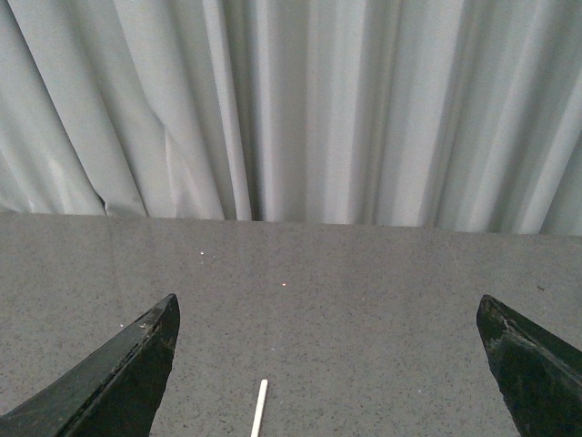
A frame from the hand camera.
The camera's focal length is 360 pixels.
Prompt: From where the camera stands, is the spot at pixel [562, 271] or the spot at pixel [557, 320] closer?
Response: the spot at pixel [557, 320]

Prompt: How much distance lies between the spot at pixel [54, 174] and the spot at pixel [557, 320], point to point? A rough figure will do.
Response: approx. 34in

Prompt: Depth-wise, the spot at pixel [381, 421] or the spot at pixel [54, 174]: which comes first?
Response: the spot at pixel [381, 421]

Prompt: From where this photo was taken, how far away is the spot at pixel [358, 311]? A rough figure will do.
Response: approx. 19in

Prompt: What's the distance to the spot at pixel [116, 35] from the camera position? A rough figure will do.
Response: approx. 22in

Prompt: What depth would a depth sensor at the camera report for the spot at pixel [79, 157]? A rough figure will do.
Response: approx. 25in

